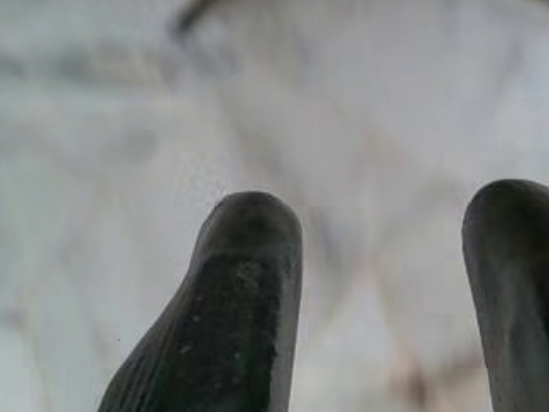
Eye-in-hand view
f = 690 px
Measured from the camera, the spot at pixel (293, 314) is 8.1 centimeters away.
Measured from the camera, the spot at pixel (249, 179) is 81.9 centimeters away.
Measured in 3D, the distance from the spot at pixel (293, 314) to the spot at pixel (130, 44) is 89.6 centimeters.
Between the spot at pixel (330, 235) and the spot at pixel (353, 71), the distance is 22.1 centimeters.
The range from the camera to the spot at pixel (531, 98) is 80.0 centimeters.
